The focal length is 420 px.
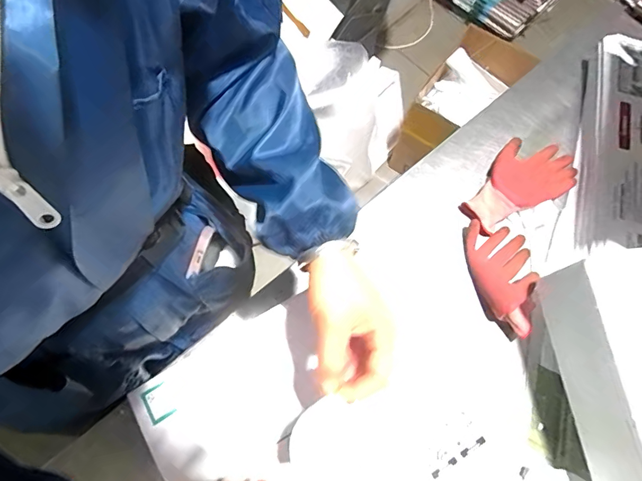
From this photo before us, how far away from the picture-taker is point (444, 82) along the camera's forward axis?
126.8cm

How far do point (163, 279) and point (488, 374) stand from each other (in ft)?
1.52

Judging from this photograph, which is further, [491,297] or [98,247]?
[491,297]

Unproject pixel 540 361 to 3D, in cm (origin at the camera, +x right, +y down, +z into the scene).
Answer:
(31.3, 17.3, 60.4)

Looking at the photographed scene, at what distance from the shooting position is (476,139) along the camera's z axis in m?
0.71

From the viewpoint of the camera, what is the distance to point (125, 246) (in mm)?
299

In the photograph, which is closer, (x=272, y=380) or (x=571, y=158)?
(x=272, y=380)

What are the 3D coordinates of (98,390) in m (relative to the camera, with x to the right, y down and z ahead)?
(-0.233, 0.157, 0.442)

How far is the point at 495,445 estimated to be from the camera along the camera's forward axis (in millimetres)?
570

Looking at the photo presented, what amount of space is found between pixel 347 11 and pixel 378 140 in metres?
0.41

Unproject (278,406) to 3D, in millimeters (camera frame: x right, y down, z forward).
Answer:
(-43, 167, 427)

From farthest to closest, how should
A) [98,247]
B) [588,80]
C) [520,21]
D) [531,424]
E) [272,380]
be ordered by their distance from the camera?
[520,21], [588,80], [531,424], [272,380], [98,247]

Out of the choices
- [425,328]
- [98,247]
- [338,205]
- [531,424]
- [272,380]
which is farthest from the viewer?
[425,328]

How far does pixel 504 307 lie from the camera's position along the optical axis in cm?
58.4

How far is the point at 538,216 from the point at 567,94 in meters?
0.26

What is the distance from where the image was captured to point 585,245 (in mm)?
625

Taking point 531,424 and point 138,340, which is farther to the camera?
point 531,424

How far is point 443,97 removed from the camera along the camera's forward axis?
1.27 m

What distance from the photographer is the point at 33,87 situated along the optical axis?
157mm

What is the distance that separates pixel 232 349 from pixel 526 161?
21.32 inches

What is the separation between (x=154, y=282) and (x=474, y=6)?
1733mm

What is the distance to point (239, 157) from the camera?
357 mm

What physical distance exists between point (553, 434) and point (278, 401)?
388mm
